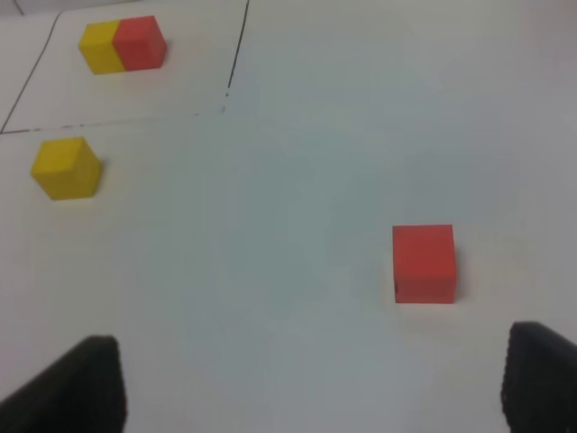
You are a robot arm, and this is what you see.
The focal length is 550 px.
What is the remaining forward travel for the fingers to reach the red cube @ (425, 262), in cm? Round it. Something like 21 cm.
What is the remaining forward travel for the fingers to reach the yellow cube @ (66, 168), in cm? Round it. Something like 35 cm.
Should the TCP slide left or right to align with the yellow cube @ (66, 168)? Left.
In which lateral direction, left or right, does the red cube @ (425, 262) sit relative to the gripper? The answer is right.
